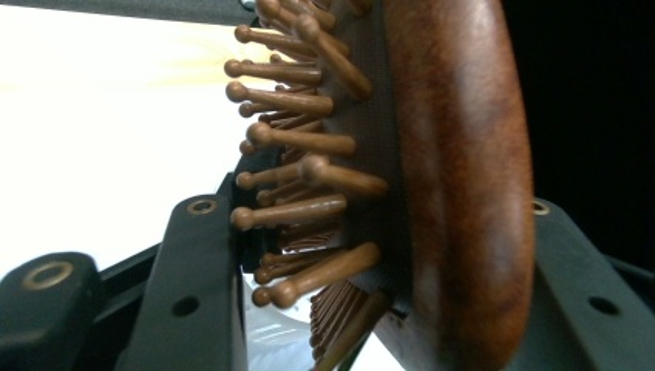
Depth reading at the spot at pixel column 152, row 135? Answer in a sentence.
Relative to the camera, the spot at pixel column 152, row 135 sits at a depth of 24.0 cm.

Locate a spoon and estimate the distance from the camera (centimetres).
This image doesn't seem to have a spoon in it.

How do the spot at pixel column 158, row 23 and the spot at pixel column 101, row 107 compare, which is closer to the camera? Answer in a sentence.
Looking at the spot at pixel column 158, row 23 and the spot at pixel column 101, row 107, the camera sits closer to the spot at pixel column 101, row 107.

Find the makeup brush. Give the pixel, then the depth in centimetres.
I can't tell, because I don't see any makeup brush.

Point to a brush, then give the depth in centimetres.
column 431, row 186, 5.2 cm

